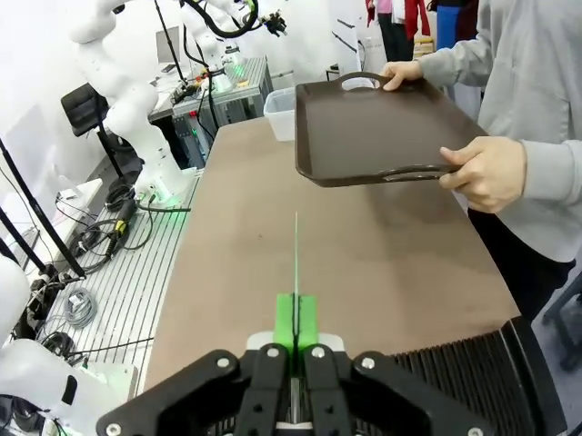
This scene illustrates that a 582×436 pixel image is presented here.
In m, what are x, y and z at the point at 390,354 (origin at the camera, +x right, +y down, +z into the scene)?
(0.136, 0.179, 0.411)

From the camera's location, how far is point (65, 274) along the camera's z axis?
2.841ft

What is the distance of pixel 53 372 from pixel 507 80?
946 millimetres

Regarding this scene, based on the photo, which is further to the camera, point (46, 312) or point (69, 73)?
point (69, 73)

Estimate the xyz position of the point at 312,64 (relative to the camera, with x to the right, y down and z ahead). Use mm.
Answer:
(205, -1590, 2975)

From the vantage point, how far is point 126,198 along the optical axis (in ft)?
3.481

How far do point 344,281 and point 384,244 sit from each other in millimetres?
104

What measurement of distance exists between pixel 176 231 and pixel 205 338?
52.5cm

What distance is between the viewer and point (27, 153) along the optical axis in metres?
0.889

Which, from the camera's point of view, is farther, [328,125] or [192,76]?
[192,76]

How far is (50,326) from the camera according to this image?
74.6 cm

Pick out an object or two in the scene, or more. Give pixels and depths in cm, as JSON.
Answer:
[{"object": "rack", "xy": [474, 381], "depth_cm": 33.2}]

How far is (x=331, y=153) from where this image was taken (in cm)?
47.4

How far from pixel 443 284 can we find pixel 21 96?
127.11 inches

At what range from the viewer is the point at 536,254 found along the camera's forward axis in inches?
19.55

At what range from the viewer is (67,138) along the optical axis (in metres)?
2.638

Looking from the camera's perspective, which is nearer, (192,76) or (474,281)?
(474,281)

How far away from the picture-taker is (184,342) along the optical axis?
0.493m
